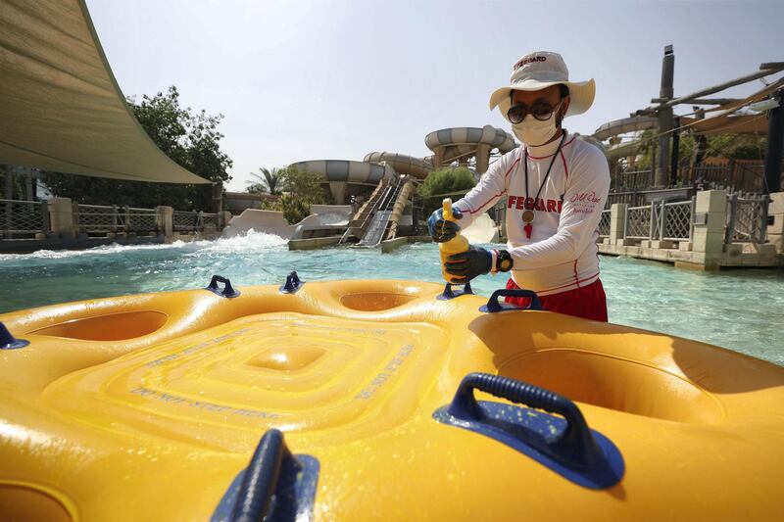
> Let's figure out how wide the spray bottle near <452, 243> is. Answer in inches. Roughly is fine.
3 inches.
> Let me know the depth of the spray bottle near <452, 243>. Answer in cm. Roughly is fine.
126 centimetres.
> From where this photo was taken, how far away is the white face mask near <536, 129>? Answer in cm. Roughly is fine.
138 centimetres.
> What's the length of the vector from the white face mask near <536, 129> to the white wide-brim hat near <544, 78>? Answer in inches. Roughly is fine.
6 inches.
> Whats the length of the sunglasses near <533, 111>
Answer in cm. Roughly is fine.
16 centimetres.
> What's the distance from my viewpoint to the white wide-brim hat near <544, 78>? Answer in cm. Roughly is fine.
132 centimetres.
